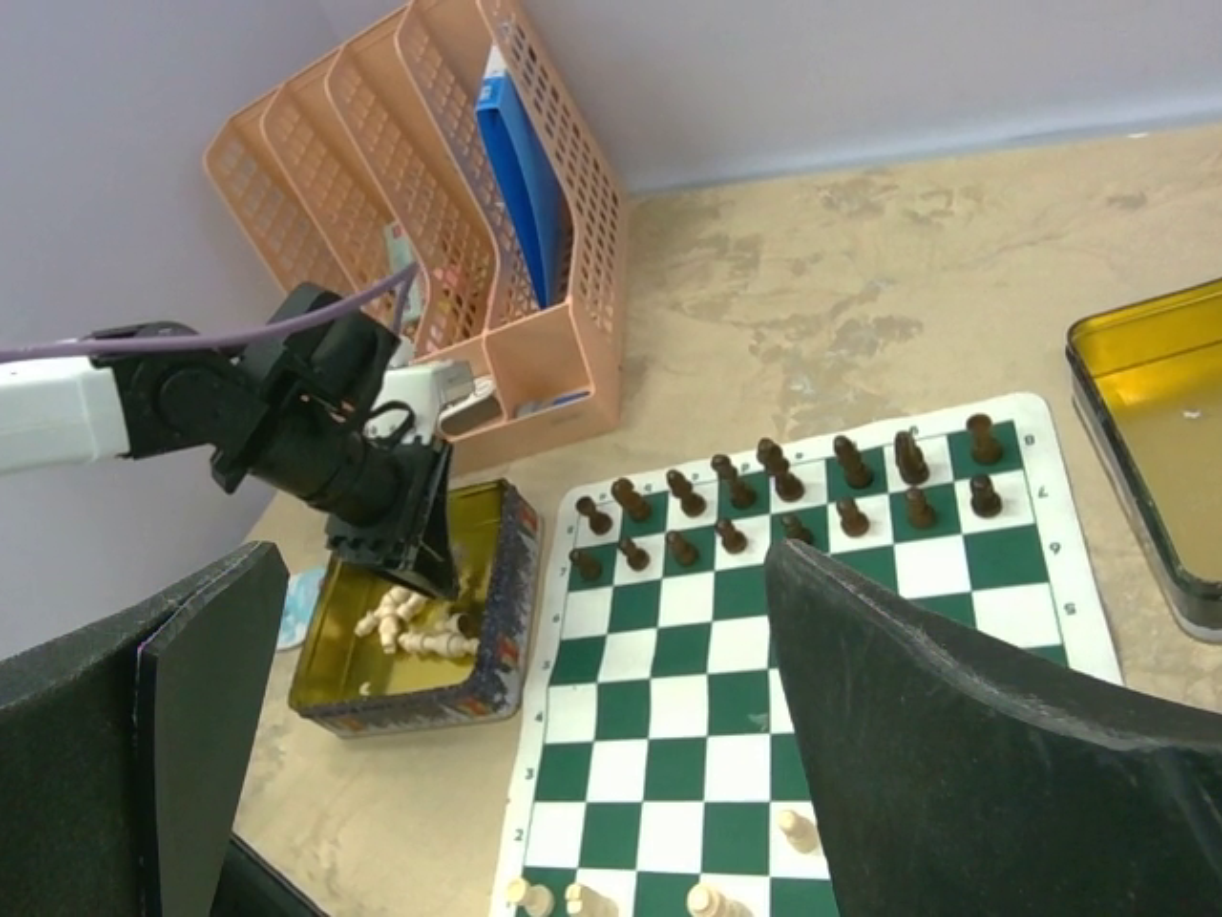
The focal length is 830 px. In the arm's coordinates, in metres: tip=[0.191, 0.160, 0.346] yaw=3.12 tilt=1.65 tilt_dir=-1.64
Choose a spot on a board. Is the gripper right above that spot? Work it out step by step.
Board: pixel (659, 778)
Where the gripper would land: below the image
Error right in the image ≈ -0.116 m
Error up in the image ≈ 0.109 m
Image right, in the arm's axes = (cos(yaw), sin(yaw)) = (cos(3.12), sin(3.12)) = (-1.000, 0.022)
Image up, in the arm's axes = (-sin(yaw), cos(yaw)) = (-0.022, -1.000)
Move = error right × image right + error up × image up = -0.116 × (-1.000, 0.022) + 0.109 × (-0.022, -1.000) = (0.114, -0.112) m
New position = tip + move = (0.191, 0.160) + (0.114, -0.112) = (0.305, 0.048) m
Length of the move = √(0.114² + (-0.112)²) = 0.160 m
Lined up (within 0.02 m)? 0.160 ≥ 0.02, so no
